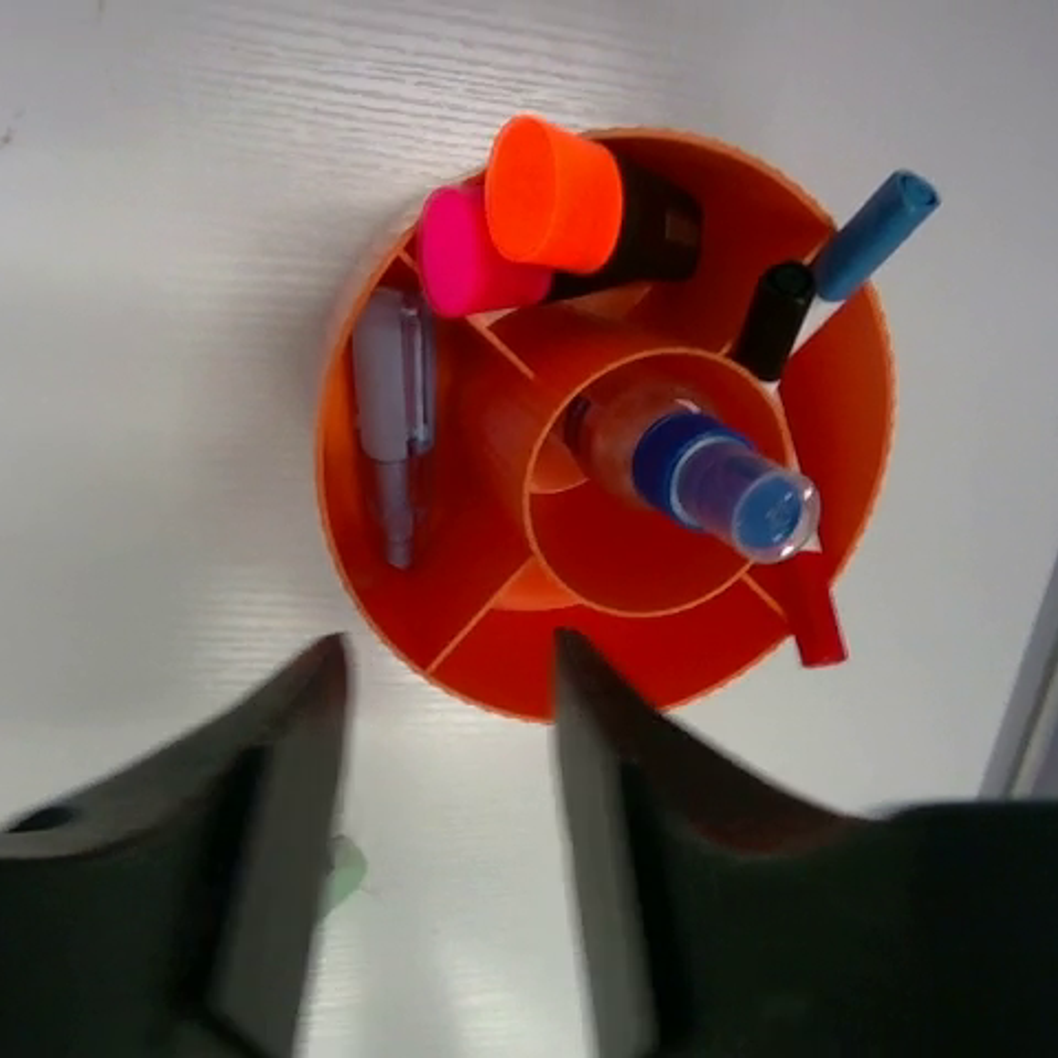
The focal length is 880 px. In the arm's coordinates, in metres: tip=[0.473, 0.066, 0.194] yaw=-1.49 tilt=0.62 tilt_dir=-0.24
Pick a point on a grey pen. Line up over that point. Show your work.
Grey pen: at (393, 422)
Where the gripper would land: (377, 491)
Offset right in the picture ≈ 0.005 m
Offset up in the picture ≈ 0.022 m
Picture right, in the arm's axes = (cos(yaw), sin(yaw)) = (cos(-1.49), sin(-1.49)) = (0.081, -0.997)
Picture up, in the arm's axes = (-sin(yaw), cos(yaw)) = (0.997, 0.081)
Move = offset right × picture right + offset up × picture up = 0.005 × (0.081, -0.997) + 0.022 × (0.997, 0.081) = (0.022, -0.003) m
New position = tip + move = (0.473, 0.066) + (0.022, -0.003) = (0.495, 0.063) m
Length of the move = √(0.022² + (-0.003)²) = 0.022 m
Lined up before moving (within 0.02 m)? 0.022 ≥ 0.02, so no
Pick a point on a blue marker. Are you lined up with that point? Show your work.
Blue marker: at (876, 236)
Where the gripper would land: (377, 491)
Offset right in the picture ≈ 0.108 m
Offset up in the picture ≈ 0.069 m
Picture right, in the arm's axes = (cos(yaw), sin(yaw)) = (cos(-1.49), sin(-1.49)) = (0.081, -0.997)
Picture up, in the arm's axes = (-sin(yaw), cos(yaw)) = (0.997, 0.081)
Move = offset right × picture right + offset up × picture up = 0.108 × (0.081, -0.997) + 0.069 × (0.997, 0.081) = (0.078, -0.102) m
New position = tip + move = (0.473, 0.066) + (0.078, -0.102) = (0.551, -0.036) m
Length of the move = √(0.078² + (-0.102)²) = 0.128 m
Lined up (within 0.02 m)? 0.128 ≥ 0.02, so no
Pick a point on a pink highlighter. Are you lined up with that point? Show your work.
Pink highlighter: at (466, 247)
Where the gripper would land: (377, 491)
Offset right in the picture ≈ 0.014 m
Offset up in the picture ≈ 0.067 m
Picture right, in the arm's axes = (cos(yaw), sin(yaw)) = (cos(-1.49), sin(-1.49)) = (0.081, -0.997)
Picture up, in the arm's axes = (-sin(yaw), cos(yaw)) = (0.997, 0.081)
Move = offset right × picture right + offset up × picture up = 0.014 × (0.081, -0.997) + 0.067 × (0.997, 0.081) = (0.068, -0.009) m
New position = tip + move = (0.473, 0.066) + (0.068, -0.009) = (0.541, 0.057) m
Length of the move = √(0.068² + (-0.009)²) = 0.069 m
Lined up (within 0.02 m)? 0.069 ≥ 0.02, so no
